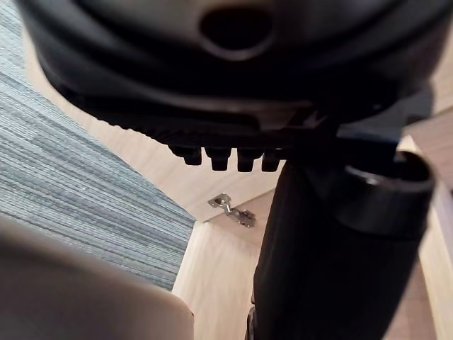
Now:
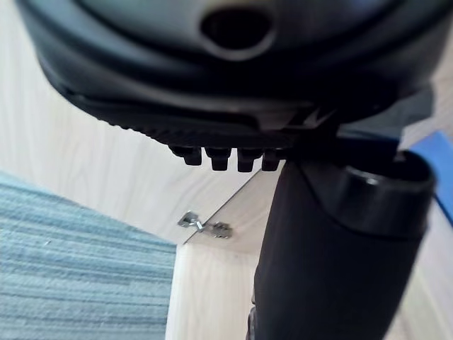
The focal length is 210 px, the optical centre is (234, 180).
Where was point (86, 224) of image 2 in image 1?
[122, 180]
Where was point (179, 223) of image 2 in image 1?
[209, 202]
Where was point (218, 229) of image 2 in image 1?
[243, 216]
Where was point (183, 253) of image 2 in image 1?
[201, 230]
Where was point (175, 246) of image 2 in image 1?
[193, 222]
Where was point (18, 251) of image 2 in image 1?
[58, 189]
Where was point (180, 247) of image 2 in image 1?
[198, 224]
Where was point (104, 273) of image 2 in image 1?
[128, 229]
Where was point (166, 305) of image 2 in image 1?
[175, 273]
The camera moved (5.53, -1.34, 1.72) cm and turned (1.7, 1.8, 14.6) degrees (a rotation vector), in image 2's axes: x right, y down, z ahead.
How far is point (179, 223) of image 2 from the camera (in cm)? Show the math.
Match in image 1: (209, 202)
Lens distortion: small
With the camera's turn undone = (209, 202) rotated by (-1.7, -1.8, -14.6) degrees = (209, 215)
Disparity in x = 209 - 179 = 30 px
Pixels from centre = 209 - 234 = -25 px
Depth = (focal length * move right - pixels from centre * move ahead) / disparity = (210 * 5.53 - (-25) * 1.72) / 30 = (1161.3 - (-43)) / 30 = 1204.3 / 30 = 40.1 cm
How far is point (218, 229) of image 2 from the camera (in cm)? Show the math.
Match in image 1: (243, 216)
Lens distortion: small
With the camera's turn undone = (243, 216) rotated by (-1.7, -1.8, -14.6) degrees = (246, 220)
Disparity in x = 246 - 218 = 28 px
Pixels from centre = 246 - 234 = 12 px
Depth = (focal length * move right - pixels from centre * move ahead) / disparity = (210 * 5.53 - 12 * 1.72) / 28 = (1161.3 - 20.64) / 28 = 1140.66 / 28 = 40.7 cm
